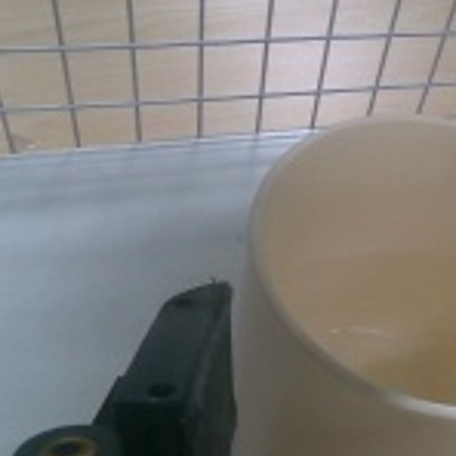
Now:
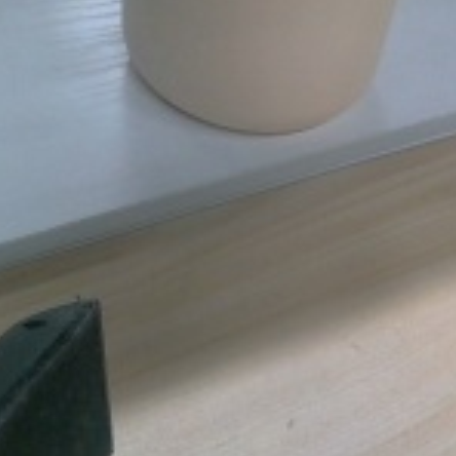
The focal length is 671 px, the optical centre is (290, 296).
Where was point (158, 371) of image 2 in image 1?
out of view
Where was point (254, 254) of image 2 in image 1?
out of view
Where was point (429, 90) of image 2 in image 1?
out of view
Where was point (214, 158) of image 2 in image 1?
hidden
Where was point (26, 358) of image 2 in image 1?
on the gripper
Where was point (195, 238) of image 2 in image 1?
out of view
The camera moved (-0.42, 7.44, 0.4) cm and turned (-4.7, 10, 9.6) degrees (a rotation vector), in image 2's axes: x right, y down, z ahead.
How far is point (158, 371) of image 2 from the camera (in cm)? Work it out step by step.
In image 1: out of view, so can't triangulate
Depth by eye: about 18.1 cm
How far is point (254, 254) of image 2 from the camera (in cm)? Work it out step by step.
In image 1: out of view, so can't triangulate
Depth by eye: about 20.6 cm
